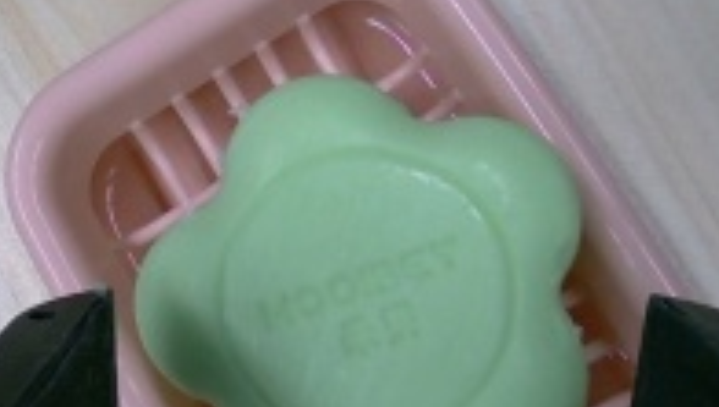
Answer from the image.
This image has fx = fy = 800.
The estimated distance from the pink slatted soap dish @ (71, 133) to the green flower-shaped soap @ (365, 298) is 6.1 centimetres.
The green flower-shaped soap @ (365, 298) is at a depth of 10.5 centimetres.
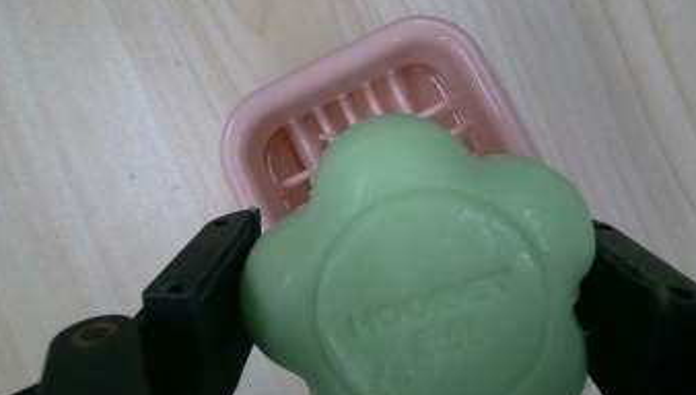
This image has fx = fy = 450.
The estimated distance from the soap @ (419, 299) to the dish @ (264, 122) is 8.6 centimetres.
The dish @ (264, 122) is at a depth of 13.6 centimetres.
